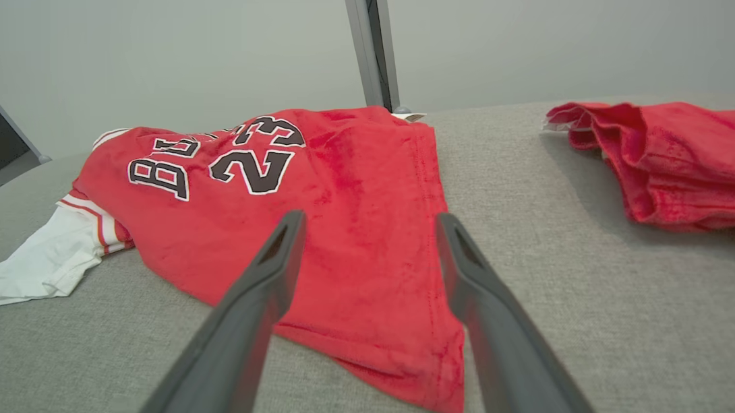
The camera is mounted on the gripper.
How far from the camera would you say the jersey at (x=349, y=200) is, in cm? 24.0 cm.
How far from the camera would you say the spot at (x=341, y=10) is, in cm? 58.4 cm.
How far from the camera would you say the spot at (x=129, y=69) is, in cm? 72.7 cm.
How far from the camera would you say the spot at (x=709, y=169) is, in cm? 14.7 cm.
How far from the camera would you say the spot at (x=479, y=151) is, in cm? 28.3 cm.
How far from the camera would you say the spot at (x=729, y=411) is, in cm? 11.6 cm.
